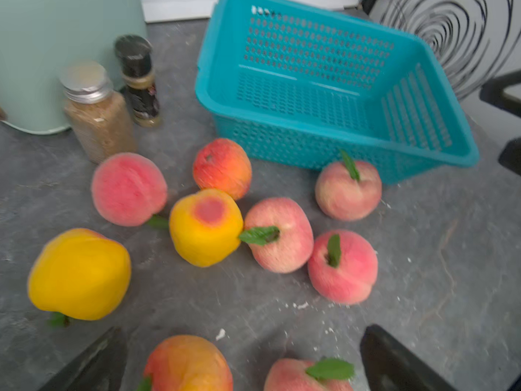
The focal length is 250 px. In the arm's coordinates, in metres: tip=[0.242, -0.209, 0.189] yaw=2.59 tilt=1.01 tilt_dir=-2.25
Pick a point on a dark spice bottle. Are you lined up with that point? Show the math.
Dark spice bottle: pixel (132, 48)
Spot straight below the gripper: (209, 344)
Offset right in the picture ≈ -0.110 m
Offset up in the picture ≈ 0.270 m
Picture right, in the arm's axes = (cos(yaw), sin(yaw)) = (cos(2.59), sin(2.59)) = (-0.852, 0.524)
Picture up, in the arm's axes = (-sin(yaw), cos(yaw)) = (-0.524, -0.852)
Move = offset right × picture right + offset up × picture up = -0.110 × (-0.852, 0.524) + 0.270 × (-0.524, -0.852) = (-0.048, -0.288) m
New position = tip + move = (0.242, -0.209) + (-0.048, -0.288) = (0.194, -0.497) m
Distance to move = √((-0.048)² + (-0.288)²) = 0.292 m
Lined up (within 0.02 m)? 0.292 ≥ 0.02, so no
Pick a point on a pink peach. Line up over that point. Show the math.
Pink peach: pixel (282, 255)
Spot straight below the gripper: (209, 344)
Offset right in the picture ≈ 0.068 m
Offset up in the picture ≈ 0.073 m
Picture right, in the arm's axes = (cos(yaw), sin(yaw)) = (cos(2.59), sin(2.59)) = (-0.852, 0.524)
Picture up, in the arm's axes = (-sin(yaw), cos(yaw)) = (-0.524, -0.852)
Move = offset right × picture right + offset up × picture up = 0.068 × (-0.852, 0.524) + 0.073 × (-0.524, -0.852) = (-0.096, -0.027) m
New position = tip + move = (0.242, -0.209) + (-0.096, -0.027) = (0.146, -0.236) m
Distance to move = √((-0.096)² + (-0.027)²) = 0.100 m
Lined up before moving (within 0.02 m)? 0.100 ≥ 0.02, so no
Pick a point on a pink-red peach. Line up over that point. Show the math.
Pink-red peach: pixel (344, 283)
Spot straight below the gripper: (209, 344)
Offset right in the picture ≈ 0.128 m
Offset up in the picture ≈ 0.049 m
Picture right, in the arm's axes = (cos(yaw), sin(yaw)) = (cos(2.59), sin(2.59)) = (-0.852, 0.524)
Picture up, in the arm's axes = (-sin(yaw), cos(yaw)) = (-0.524, -0.852)
Move = offset right × picture right + offset up × picture up = 0.128 × (-0.852, 0.524) + 0.049 × (-0.524, -0.852) = (-0.135, 0.025) m
New position = tip + move = (0.242, -0.209) + (-0.135, 0.025) = (0.107, -0.184) m
Distance to move = √((-0.135)² + 0.025²) = 0.137 m
Lined up before moving (within 0.02 m)? 0.137 ≥ 0.02, so no
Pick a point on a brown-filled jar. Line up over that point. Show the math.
Brown-filled jar: pixel (95, 107)
Spot straight below the gripper: (209, 344)
Offset right in the picture ≈ -0.131 m
Offset up in the picture ≈ 0.192 m
Picture right, in the arm's axes = (cos(yaw), sin(yaw)) = (cos(2.59), sin(2.59)) = (-0.852, 0.524)
Picture up, in the arm's axes = (-sin(yaw), cos(yaw)) = (-0.524, -0.852)
Move = offset right × picture right + offset up × picture up = -0.131 × (-0.852, 0.524) + 0.192 × (-0.524, -0.852) = (0.011, -0.232) m
New position = tip + move = (0.242, -0.209) + (0.011, -0.232) = (0.253, -0.441) m
Distance to move = √(0.011² + (-0.232)²) = 0.232 m
Lined up before moving (within 0.02 m)? 0.232 ≥ 0.02, so no
